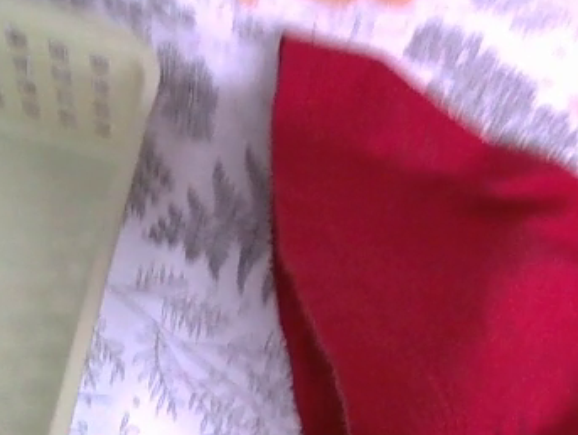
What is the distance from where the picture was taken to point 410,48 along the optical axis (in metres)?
0.393

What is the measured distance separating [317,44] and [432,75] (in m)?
0.073

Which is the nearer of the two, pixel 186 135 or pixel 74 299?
pixel 74 299

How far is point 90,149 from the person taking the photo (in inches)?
12.68

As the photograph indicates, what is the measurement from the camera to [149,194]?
0.325 meters

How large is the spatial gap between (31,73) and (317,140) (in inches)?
5.22

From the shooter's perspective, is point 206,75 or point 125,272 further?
point 206,75

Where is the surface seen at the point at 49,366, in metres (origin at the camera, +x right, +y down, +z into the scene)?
(-0.099, 0.062, 0.285)

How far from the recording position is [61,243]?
30.6cm

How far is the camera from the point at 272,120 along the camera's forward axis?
34.2 cm

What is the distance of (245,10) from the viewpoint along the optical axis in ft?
1.228

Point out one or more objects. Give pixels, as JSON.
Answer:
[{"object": "red cloth", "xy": [509, 309]}]

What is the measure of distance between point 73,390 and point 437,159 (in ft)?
0.718

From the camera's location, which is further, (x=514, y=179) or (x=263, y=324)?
(x=514, y=179)

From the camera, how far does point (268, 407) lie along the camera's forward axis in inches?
11.86

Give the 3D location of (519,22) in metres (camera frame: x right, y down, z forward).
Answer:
(0.151, -0.128, 0.422)

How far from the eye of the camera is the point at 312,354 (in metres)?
0.306

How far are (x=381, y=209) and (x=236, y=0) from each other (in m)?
0.147
